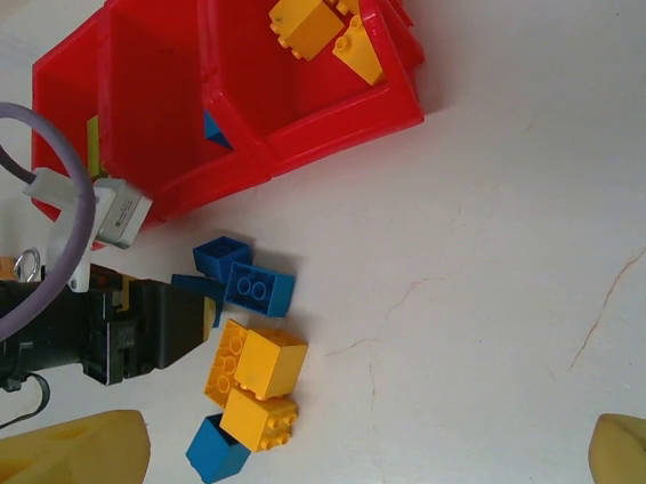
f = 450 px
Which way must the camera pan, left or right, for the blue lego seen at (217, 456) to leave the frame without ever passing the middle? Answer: right
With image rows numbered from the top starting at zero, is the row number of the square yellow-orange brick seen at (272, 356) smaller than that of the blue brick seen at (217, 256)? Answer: no
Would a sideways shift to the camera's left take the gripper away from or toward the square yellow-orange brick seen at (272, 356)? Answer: toward
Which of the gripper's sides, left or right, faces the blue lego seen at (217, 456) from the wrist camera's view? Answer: left
